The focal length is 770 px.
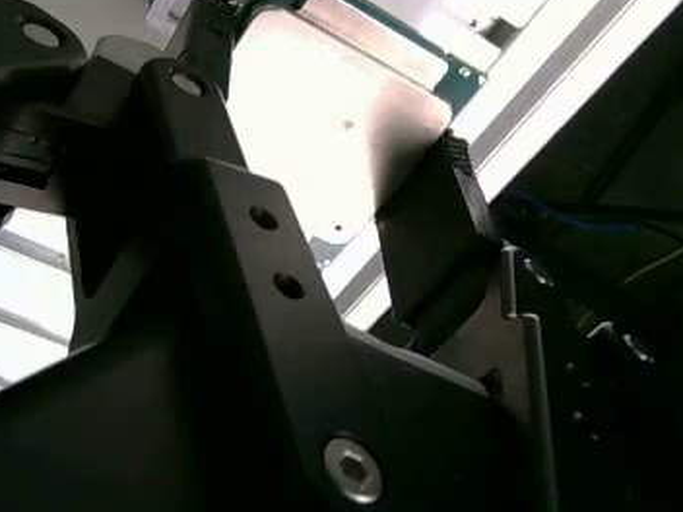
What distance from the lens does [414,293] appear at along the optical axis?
14.7 cm

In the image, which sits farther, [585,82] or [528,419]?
[585,82]

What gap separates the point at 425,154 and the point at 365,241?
5.70 inches

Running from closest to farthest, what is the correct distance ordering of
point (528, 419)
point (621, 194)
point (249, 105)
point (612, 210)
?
point (528, 419)
point (249, 105)
point (612, 210)
point (621, 194)

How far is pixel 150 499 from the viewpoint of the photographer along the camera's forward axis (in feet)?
0.211

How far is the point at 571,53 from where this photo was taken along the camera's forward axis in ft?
0.842

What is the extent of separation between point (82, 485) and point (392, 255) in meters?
0.102

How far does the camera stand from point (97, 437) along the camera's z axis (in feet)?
0.217

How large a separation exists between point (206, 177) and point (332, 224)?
0.075m

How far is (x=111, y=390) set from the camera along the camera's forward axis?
0.071 m

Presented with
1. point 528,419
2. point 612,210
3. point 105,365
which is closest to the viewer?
point 105,365

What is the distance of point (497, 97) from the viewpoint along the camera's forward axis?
0.868 feet

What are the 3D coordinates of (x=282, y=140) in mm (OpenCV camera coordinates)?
(-12, -22, 149)

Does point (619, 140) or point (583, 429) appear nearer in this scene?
point (583, 429)

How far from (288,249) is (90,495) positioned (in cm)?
3.7

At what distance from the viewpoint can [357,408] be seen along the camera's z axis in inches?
2.93

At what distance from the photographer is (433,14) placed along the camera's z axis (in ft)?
0.791

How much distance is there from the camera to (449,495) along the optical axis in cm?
8.3

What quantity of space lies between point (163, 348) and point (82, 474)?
19mm

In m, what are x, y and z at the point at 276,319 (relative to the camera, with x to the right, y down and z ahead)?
(-0.007, 0.006, 0.077)

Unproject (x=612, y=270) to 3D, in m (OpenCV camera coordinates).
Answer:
(0.477, 0.026, 1.419)

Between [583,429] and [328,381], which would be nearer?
[328,381]

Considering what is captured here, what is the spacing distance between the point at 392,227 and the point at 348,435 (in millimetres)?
91
